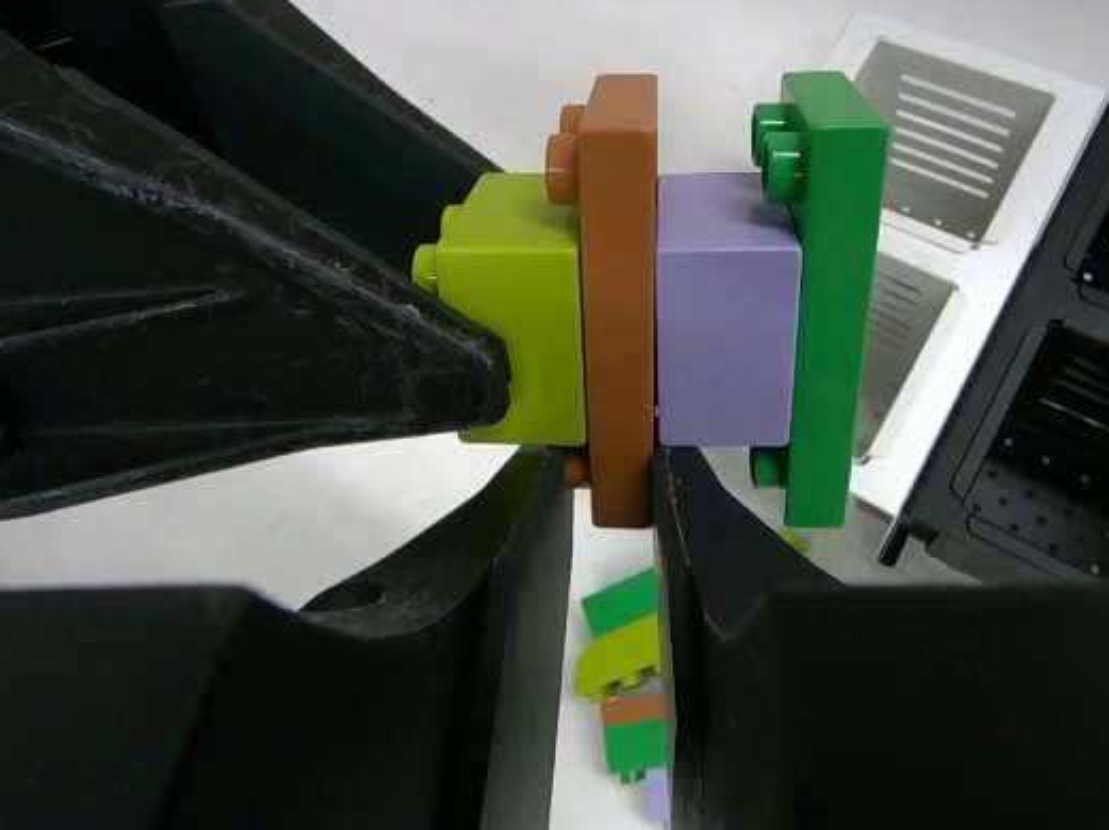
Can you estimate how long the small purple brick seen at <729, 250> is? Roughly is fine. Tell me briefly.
Around 4 cm long.
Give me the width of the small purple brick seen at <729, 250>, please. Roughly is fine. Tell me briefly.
Looks like 2 cm.
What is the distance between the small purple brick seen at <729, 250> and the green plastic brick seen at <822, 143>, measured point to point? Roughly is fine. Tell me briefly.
Approximately 2 cm.
